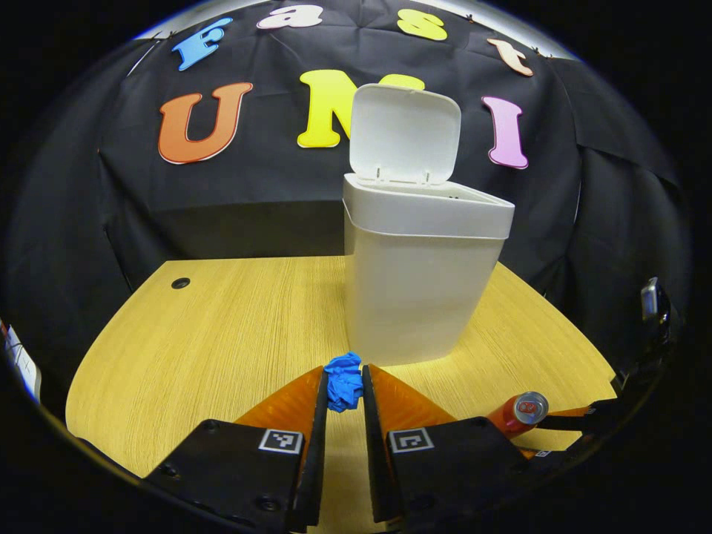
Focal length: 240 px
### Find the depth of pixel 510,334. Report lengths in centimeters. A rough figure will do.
about 37 cm

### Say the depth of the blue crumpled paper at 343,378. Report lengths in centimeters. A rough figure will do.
about 13 cm

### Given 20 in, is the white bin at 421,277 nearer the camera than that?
yes

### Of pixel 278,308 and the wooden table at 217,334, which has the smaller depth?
the wooden table at 217,334

